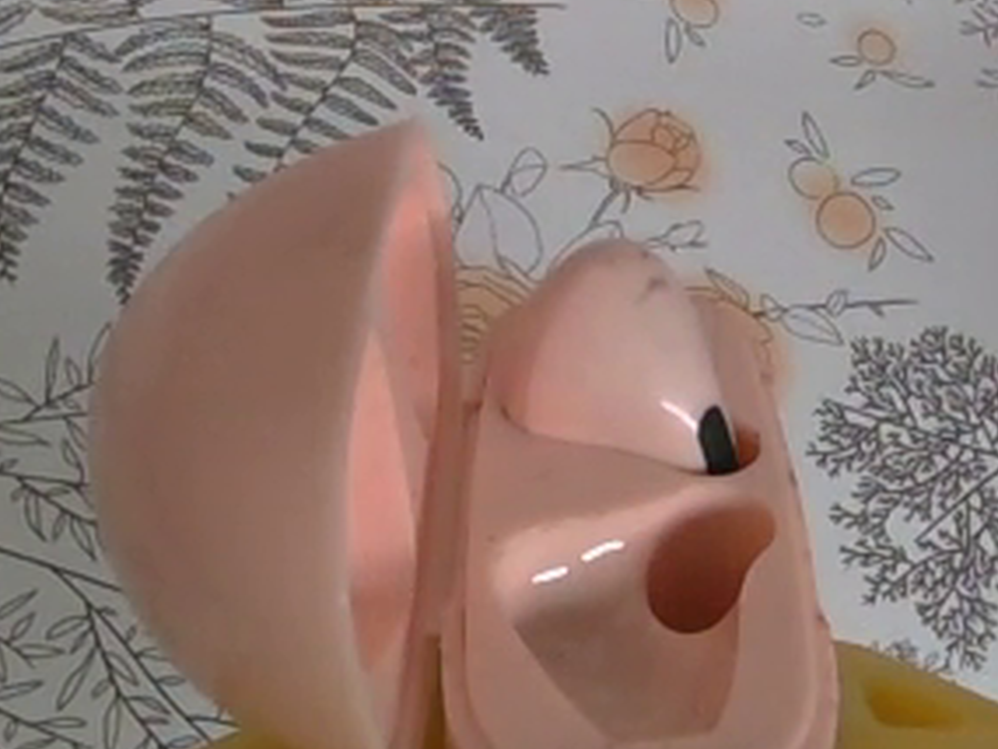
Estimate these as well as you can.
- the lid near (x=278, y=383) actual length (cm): 3
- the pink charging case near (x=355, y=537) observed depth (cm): 6
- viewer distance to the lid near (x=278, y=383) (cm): 6
